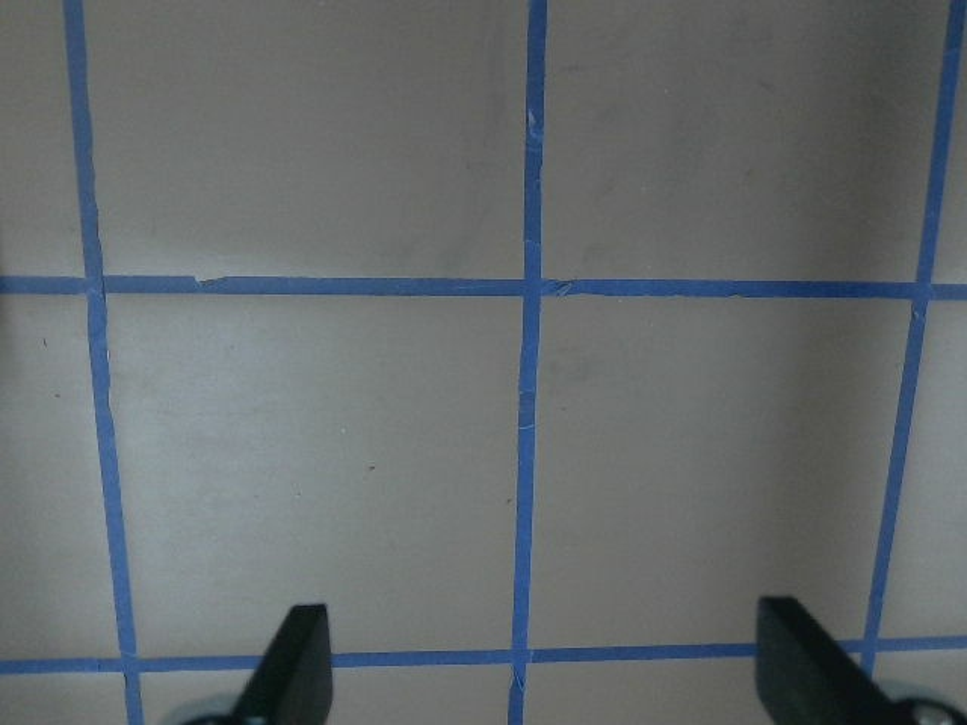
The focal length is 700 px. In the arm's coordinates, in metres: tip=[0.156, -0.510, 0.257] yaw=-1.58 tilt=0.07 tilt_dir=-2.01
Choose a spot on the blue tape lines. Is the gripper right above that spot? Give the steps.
Blue tape lines: at (528, 379)
Spot straight below the gripper: (479, 397)
Gap right in the image ≈ 0.030 m
Gap up in the image ≈ 0.009 m
Image right, in the arm's axes = (cos(yaw), sin(yaw)) = (cos(-1.58), sin(-1.58)) = (-0.009, -1.000)
Image up, in the arm's axes = (-sin(yaw), cos(yaw)) = (1.000, -0.009)
Move = gap right · image right + gap up · image up = 0.030 · (-0.009, -1.000) + 0.009 · (1.000, -0.009) = (0.009, -0.030) m
Target = tip + move = (0.156, -0.510) + (0.009, -0.030) = (0.165, -0.540) m
Length of the move = √(0.009² + (-0.030)²) = 0.031 m
Lined up (within 0.02 m)? 0.031 ≥ 0.02, so no
